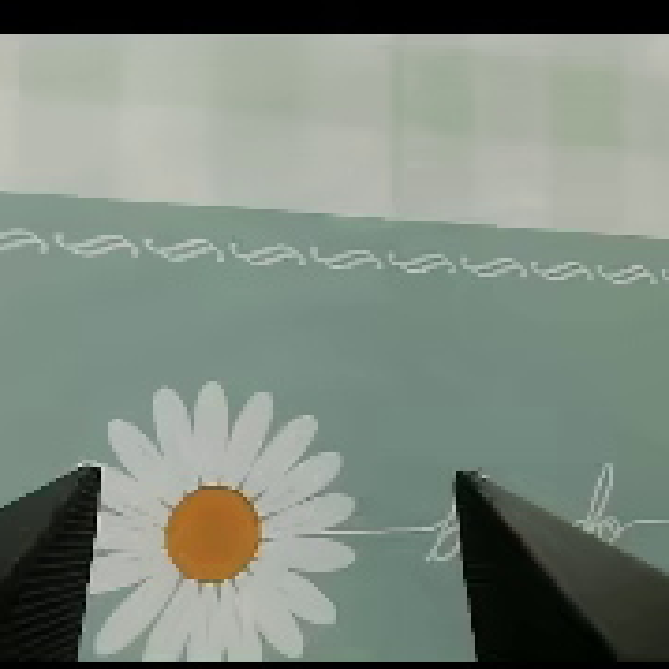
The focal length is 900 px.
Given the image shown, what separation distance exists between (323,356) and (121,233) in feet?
0.313

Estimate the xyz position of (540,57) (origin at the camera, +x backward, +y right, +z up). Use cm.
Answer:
(-41.9, 9.4, 12.6)

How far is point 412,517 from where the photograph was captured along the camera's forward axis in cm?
37.9

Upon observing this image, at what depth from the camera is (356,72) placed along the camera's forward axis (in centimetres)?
38.8

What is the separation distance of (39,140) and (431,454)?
0.670ft

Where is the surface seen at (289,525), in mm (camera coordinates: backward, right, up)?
(-360, -18, -77)

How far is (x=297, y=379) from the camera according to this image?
1.206 feet

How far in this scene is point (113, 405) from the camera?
341mm

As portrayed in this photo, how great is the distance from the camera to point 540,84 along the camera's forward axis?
0.418 meters

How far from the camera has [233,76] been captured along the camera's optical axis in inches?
14.57

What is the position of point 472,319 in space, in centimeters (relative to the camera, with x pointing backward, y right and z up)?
(-39.8, 6.0, 0.6)

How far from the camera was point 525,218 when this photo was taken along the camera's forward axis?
0.411 meters

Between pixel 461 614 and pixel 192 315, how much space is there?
0.171m

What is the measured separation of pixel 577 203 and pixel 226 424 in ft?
0.633

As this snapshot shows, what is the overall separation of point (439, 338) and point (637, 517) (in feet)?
0.417

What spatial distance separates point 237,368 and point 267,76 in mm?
122

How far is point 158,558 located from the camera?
0.341 metres

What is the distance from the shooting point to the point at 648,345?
427mm
